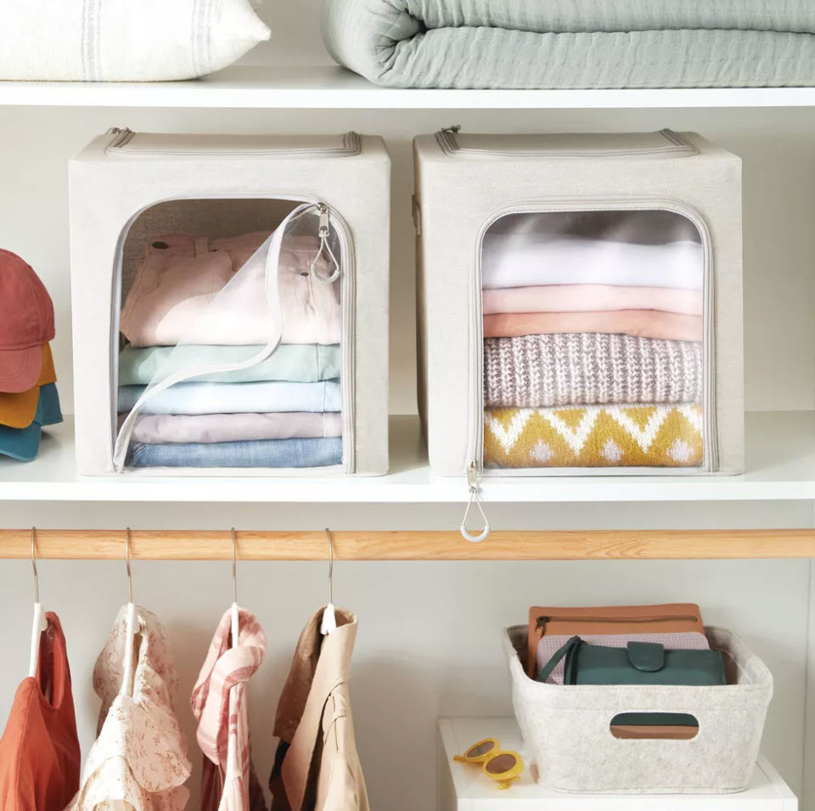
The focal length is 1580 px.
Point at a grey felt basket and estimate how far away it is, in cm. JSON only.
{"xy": [643, 763], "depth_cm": 190.6}
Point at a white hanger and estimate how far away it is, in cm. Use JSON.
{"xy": [129, 625], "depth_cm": 182.4}
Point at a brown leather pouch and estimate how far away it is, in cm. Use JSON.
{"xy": [608, 623], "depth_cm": 203.3}
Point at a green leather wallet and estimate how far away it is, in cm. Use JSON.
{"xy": [636, 665], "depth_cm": 193.3}
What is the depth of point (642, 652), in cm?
194.9
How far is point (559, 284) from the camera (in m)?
1.713
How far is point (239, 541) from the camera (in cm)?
180.8
